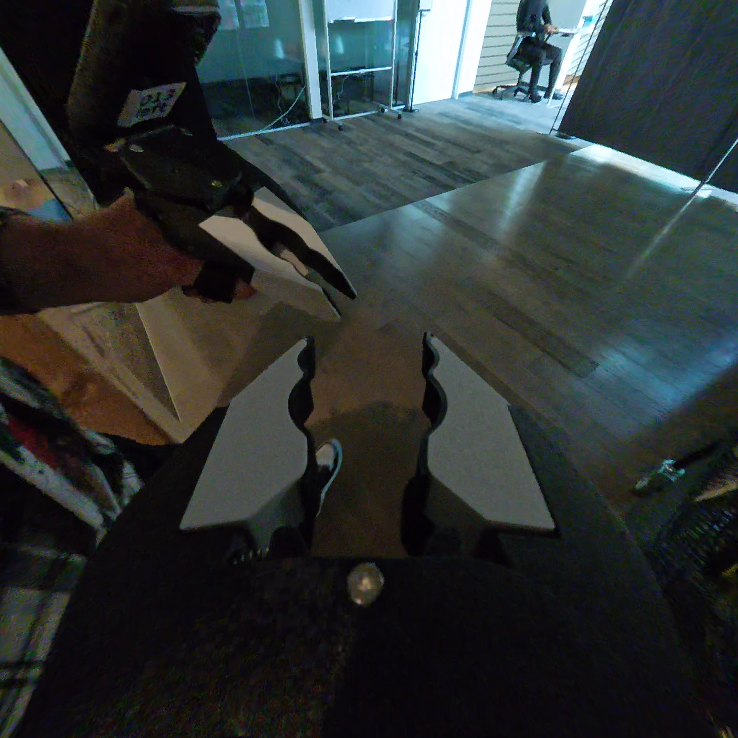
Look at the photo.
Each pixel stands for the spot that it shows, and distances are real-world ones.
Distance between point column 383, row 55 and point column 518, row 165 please They're about 2.43 metres apart.
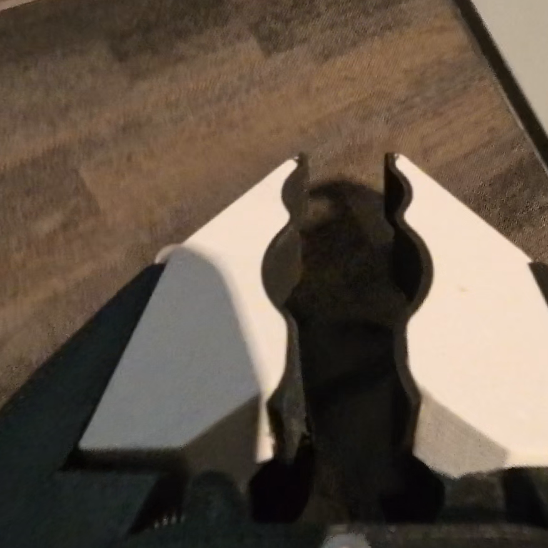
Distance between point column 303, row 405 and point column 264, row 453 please They're about 1.00 metres apart.
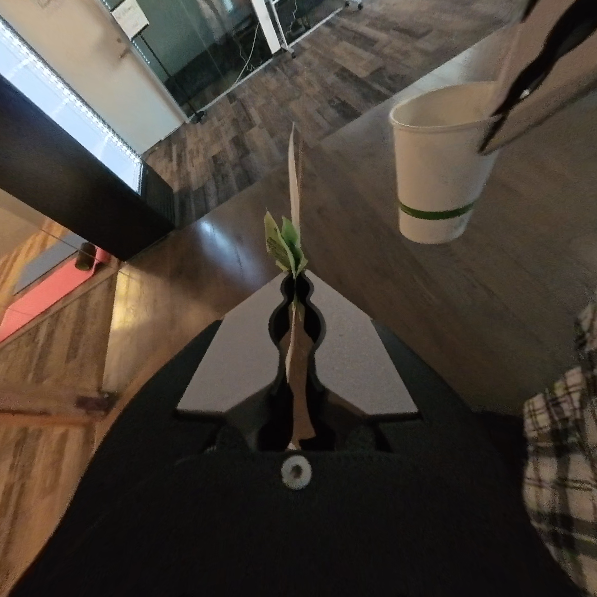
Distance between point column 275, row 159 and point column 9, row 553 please They're about 3.35 metres apart.
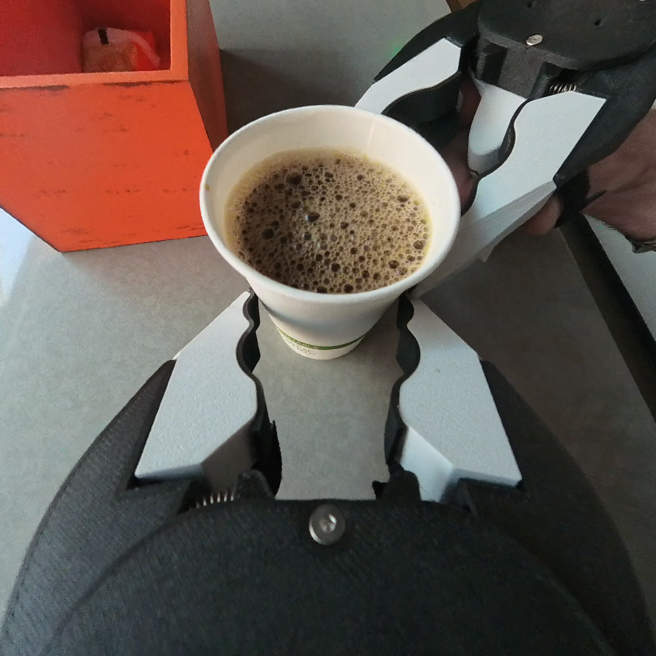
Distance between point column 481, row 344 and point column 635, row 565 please They're about 0.13 metres apart.
